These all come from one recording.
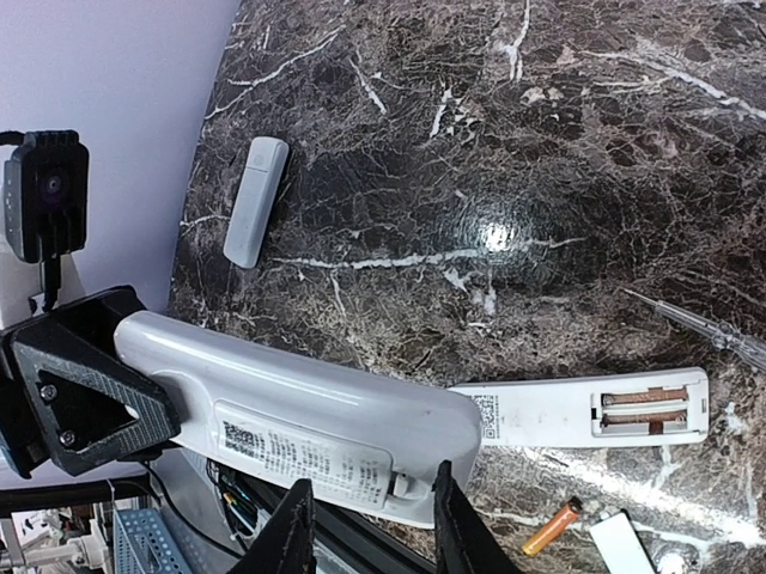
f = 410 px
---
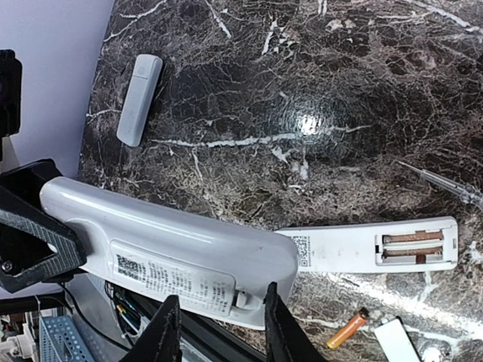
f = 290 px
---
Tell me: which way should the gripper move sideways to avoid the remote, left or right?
right
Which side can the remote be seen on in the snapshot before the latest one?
left
